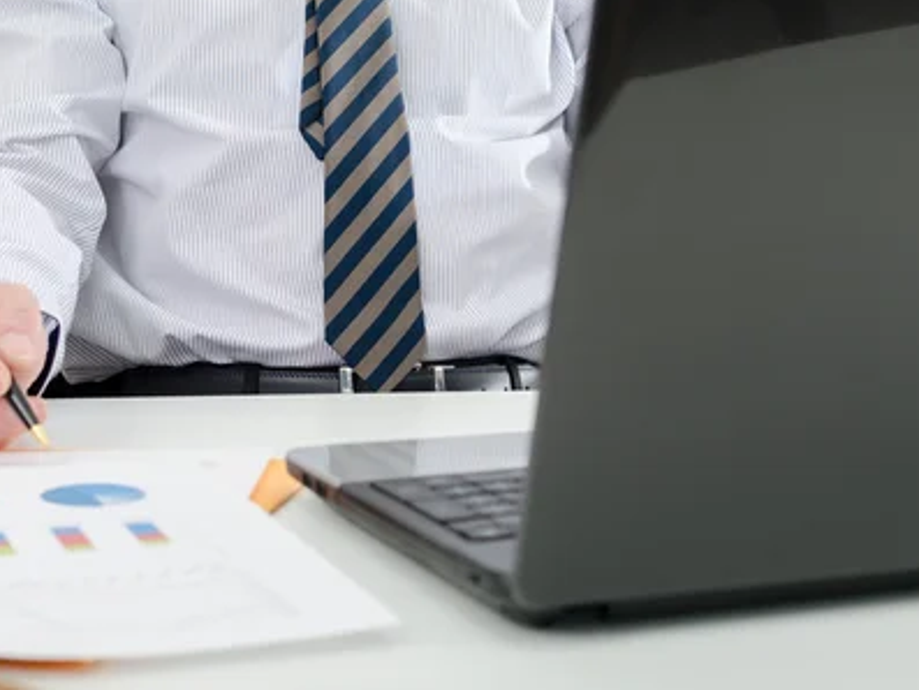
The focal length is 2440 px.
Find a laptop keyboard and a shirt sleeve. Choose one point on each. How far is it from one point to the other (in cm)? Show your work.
Laptop keyboard: pixel (466, 501), depth ~ 119.1 cm
Shirt sleeve: pixel (28, 107), depth ~ 182.6 cm
Offset in the image plane ~ 37.2 cm
Depth offset = 182.6 - 119.1 = 63.5 cm
Distance = sqrt(offset in the image plane**2 + depth offset**2) = sqrt(37.2**2 + 63.5**2) = 73.6 cm
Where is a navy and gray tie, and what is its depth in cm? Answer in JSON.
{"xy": [359, 126], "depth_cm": 187.4}
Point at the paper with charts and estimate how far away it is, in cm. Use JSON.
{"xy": [45, 566], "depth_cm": 114.9}
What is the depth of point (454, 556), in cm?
113.2
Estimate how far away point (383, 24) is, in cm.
190.6
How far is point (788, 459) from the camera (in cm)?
105.1
